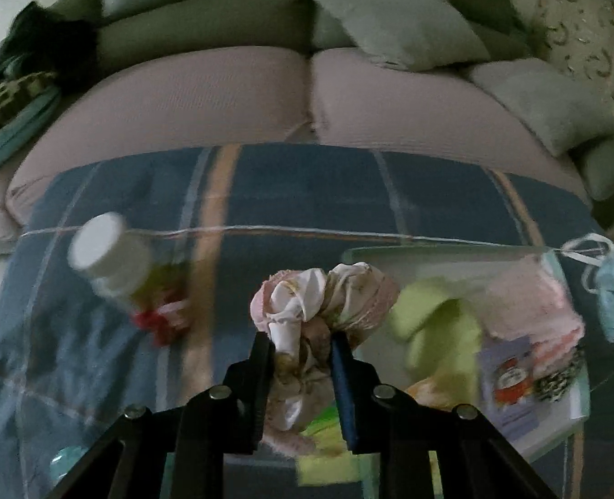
Could you figure out which of the surface at (157, 63) and the surface at (169, 109) is farther away? Tell me briefly.
The surface at (157, 63), it's more distant.

Is the distance from the camera to the surface at (99, 195) smaller than the distance from the camera to the surface at (266, 353)? Answer yes or no.
No.

Checking: how far is the surface at (216, 184) from my camera right now? Roughly is fine. Tell me briefly.
Roughly 12 in.

If you stretched a string from the surface at (169, 109) straight to the surface at (157, 63), how long would it be? Roughly is fine. Tell me briefly.
Straight line: 14 in.

Please tell me the depth of the surface at (234, 92) as seen from the camera. Roughly is fine. Tell me briefly.
Depth: 18 in.

What's the distance to the surface at (508, 253) from the camera position? Roughly is fine. Tell me briefly.
That's 10 in.

The surface at (266, 353) to the surface at (508, 253), how far? Roughly is fine. Tell me briefly.
Somewhere around 12 in.

